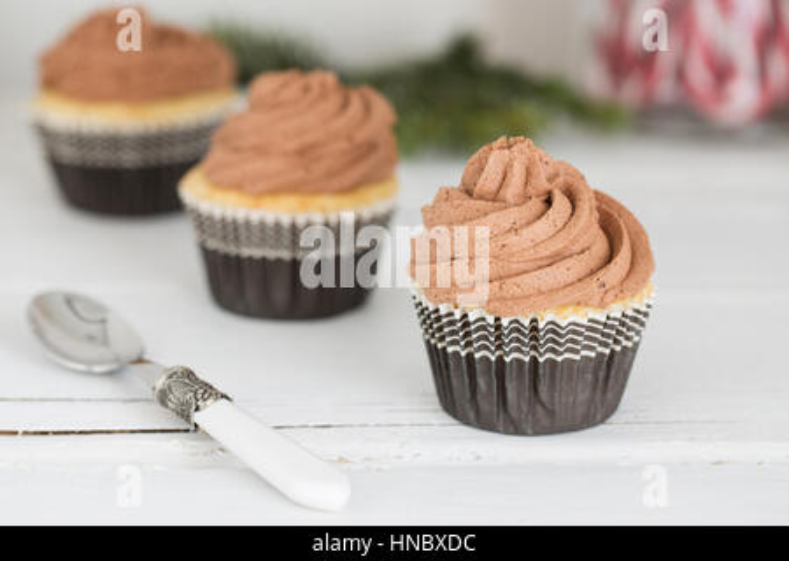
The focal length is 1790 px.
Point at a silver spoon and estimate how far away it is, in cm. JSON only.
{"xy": [183, 395], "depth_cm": 50.6}
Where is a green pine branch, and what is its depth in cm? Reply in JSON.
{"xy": [439, 93], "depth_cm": 79.1}
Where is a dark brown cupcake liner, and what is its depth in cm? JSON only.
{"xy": [532, 367], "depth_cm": 50.2}
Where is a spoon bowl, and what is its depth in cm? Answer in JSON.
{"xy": [83, 333], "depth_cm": 56.0}
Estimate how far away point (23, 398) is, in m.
0.533
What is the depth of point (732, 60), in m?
0.749
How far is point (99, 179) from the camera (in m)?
0.715
